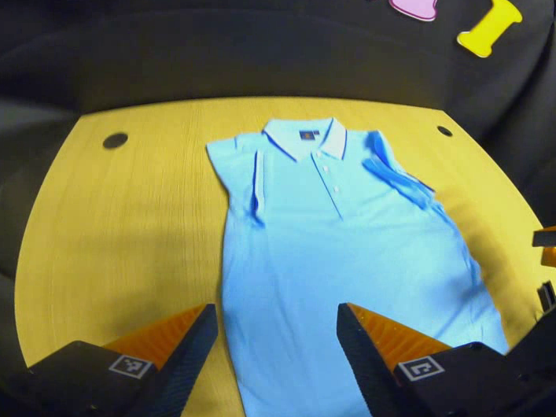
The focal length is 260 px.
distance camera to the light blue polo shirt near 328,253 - 32 cm
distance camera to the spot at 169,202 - 34 cm
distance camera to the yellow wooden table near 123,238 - 29 cm
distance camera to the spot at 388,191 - 40 cm
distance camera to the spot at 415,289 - 29 cm
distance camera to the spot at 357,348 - 10 cm
